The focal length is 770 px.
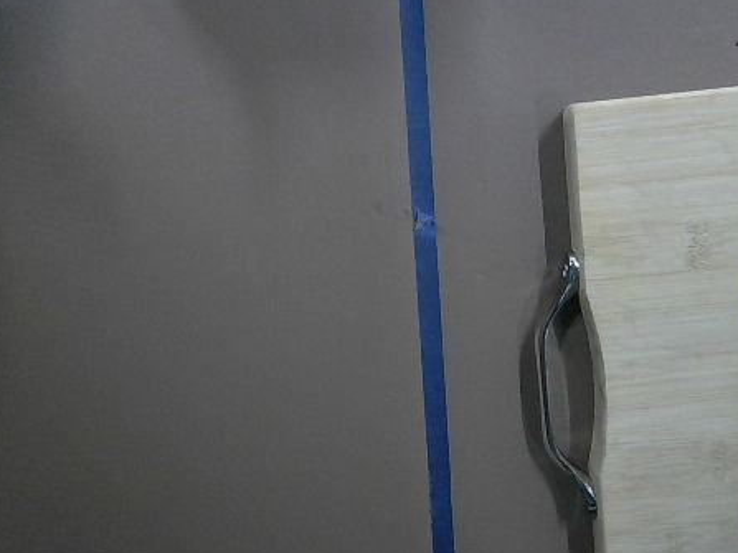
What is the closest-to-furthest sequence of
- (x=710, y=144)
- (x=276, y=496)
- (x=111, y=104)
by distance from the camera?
(x=710, y=144) < (x=111, y=104) < (x=276, y=496)

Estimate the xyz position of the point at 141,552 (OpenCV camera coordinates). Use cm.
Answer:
(-10.1, 12.2, 35.1)

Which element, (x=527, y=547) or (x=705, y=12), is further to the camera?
(x=527, y=547)

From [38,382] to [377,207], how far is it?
16.5 cm

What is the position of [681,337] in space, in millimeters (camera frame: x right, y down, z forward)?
(131, 26, 316)

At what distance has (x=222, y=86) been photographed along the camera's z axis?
12.69 inches

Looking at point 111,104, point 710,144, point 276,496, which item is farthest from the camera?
point 276,496

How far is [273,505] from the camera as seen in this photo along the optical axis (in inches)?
13.66

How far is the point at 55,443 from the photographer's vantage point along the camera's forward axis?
0.35 meters

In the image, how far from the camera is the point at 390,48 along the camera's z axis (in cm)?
31.7

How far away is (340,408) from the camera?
340 mm

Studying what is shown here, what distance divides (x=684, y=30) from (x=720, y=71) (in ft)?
0.08

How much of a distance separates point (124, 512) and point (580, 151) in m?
0.25

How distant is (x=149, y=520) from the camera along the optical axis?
34.9cm

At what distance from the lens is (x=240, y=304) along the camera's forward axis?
0.34 m

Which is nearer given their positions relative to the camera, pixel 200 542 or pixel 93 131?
pixel 93 131

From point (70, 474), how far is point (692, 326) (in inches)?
10.85

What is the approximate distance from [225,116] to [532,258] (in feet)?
0.47

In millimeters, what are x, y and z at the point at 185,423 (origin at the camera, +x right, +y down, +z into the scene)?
(-80, 64, 343)

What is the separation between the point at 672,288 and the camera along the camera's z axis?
0.31 meters

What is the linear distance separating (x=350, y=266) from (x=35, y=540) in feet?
0.61

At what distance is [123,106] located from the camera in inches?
12.79
